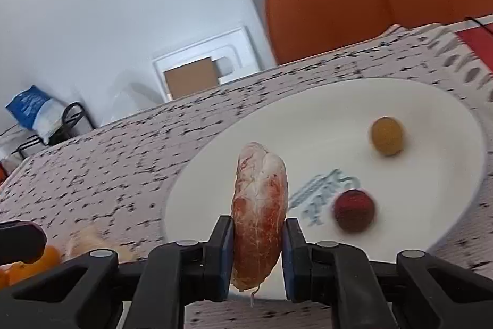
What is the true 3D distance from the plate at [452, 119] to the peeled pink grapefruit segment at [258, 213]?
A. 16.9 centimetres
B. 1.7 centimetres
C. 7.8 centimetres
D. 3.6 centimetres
A
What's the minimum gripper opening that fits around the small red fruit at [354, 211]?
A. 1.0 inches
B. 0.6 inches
A
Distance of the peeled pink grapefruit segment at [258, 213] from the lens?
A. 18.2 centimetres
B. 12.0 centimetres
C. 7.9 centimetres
B
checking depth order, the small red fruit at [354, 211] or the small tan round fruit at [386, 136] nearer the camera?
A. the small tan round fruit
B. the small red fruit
B
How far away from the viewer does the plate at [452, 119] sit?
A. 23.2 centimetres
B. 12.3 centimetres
A
